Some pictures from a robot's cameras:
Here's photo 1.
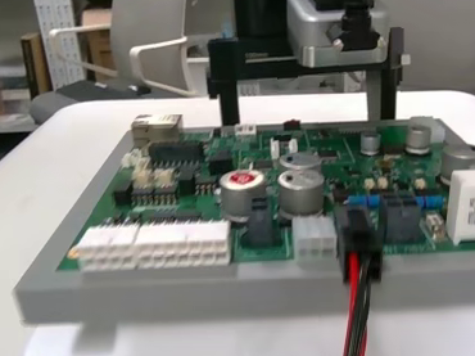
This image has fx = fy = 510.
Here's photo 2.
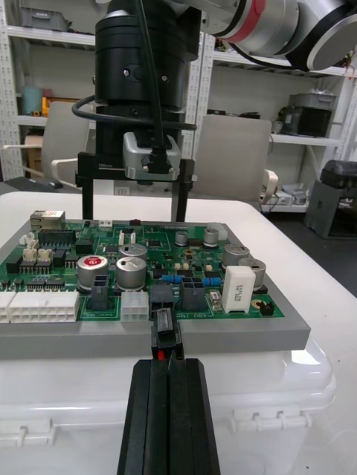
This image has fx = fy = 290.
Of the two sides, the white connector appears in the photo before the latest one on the right.
